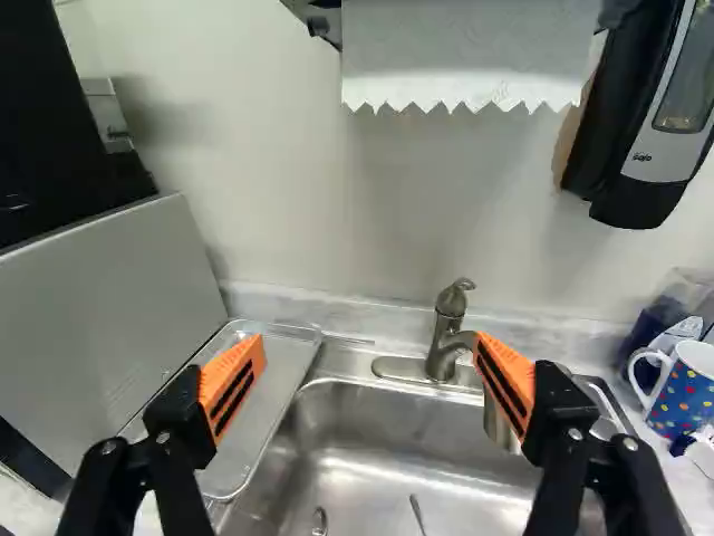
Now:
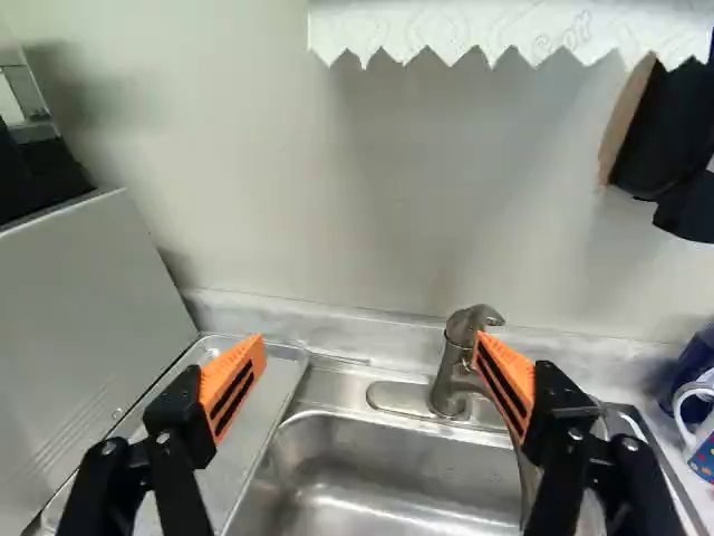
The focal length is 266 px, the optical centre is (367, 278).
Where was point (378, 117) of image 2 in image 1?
[383, 139]
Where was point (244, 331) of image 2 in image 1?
[268, 316]
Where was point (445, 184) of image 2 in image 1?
[435, 190]
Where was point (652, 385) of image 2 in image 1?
[614, 359]
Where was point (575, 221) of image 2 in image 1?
[537, 219]
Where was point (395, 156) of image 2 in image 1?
[396, 169]
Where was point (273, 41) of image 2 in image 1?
[306, 84]
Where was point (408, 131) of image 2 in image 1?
[406, 149]
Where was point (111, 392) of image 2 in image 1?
[162, 356]
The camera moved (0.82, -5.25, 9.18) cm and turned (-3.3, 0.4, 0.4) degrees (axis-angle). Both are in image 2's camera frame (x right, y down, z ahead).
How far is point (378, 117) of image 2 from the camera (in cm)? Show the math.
Match in image 1: (383, 139)
Lens distortion: small
With the camera's turn undone = (383, 139) rotated by (3.3, -0.4, -0.4) degrees = (381, 119)
Shift in x = 381 - 378 = 3 px, too small to triangulate
Depth by eye ≈ 32.5 cm
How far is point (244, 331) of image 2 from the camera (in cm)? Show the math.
Match in image 1: (268, 316)
Lens distortion: small
With the camera's turn undone = (268, 316) rotated by (3.3, -0.4, -0.4) degrees = (267, 301)
Shift in y = 301 - 331 = -30 px
Pixels from centre = 301 - 278 = 23 px
Depth = (focal length · move down - pixels from centre · move ahead) / shift = (266 · (-5.25) - 23 · 9.18) / (-30) = (-1396.5 - 211.14) / (-30) = -1607.64 / (-30) = 53.6 cm
